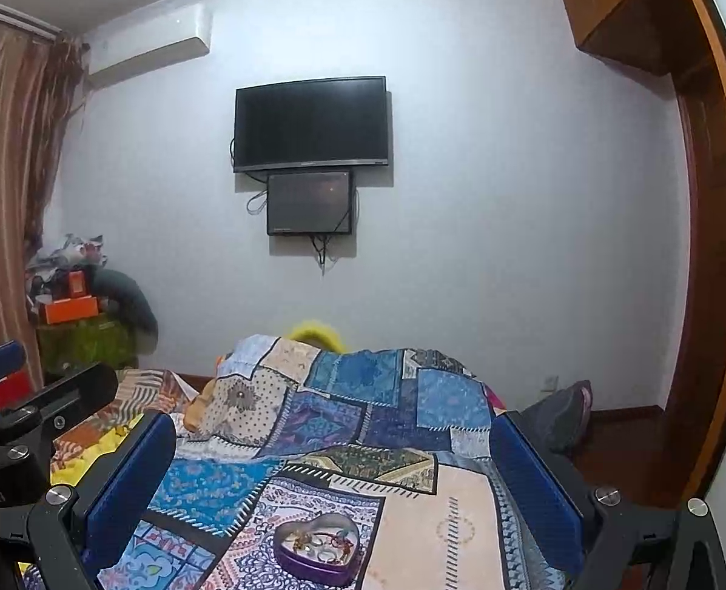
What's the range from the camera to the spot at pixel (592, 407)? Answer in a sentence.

The camera is separated from the spot at pixel (592, 407) by 1.73 meters.

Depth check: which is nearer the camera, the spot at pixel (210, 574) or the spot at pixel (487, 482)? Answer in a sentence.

The nearer to the camera, of the spot at pixel (210, 574) and the spot at pixel (487, 482), is the spot at pixel (210, 574).

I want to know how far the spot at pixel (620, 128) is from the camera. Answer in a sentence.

The estimated depth of the spot at pixel (620, 128) from the camera is 1.49 meters.

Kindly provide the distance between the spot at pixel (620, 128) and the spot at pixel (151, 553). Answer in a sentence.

The 3D distance between the spot at pixel (620, 128) and the spot at pixel (151, 553) comes to 2.33 meters.

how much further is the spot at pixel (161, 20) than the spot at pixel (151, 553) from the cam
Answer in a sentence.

With the spot at pixel (151, 553) set to zero depth, the spot at pixel (161, 20) sits at 1.16 meters.

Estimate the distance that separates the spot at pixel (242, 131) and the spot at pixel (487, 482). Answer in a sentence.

In the real scene, the spot at pixel (242, 131) and the spot at pixel (487, 482) are separated by 1.70 meters, point to point.

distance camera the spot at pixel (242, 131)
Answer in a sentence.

From the lens, the spot at pixel (242, 131) is about 1.60 meters away.

